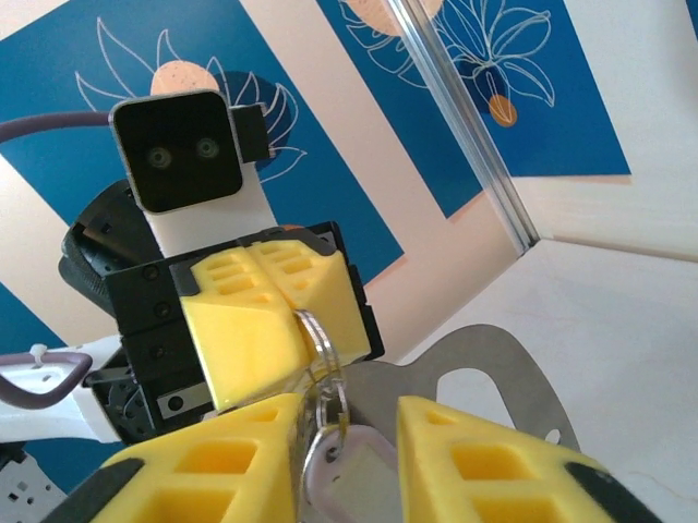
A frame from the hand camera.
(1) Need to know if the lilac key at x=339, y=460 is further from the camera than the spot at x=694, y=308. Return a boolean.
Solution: False
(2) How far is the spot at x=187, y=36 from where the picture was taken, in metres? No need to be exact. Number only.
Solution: 0.64
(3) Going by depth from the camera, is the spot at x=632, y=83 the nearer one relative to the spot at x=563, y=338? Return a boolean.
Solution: True
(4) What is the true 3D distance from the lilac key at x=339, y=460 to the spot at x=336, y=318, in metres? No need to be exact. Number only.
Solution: 0.04
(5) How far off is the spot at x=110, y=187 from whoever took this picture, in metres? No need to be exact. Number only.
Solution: 0.24
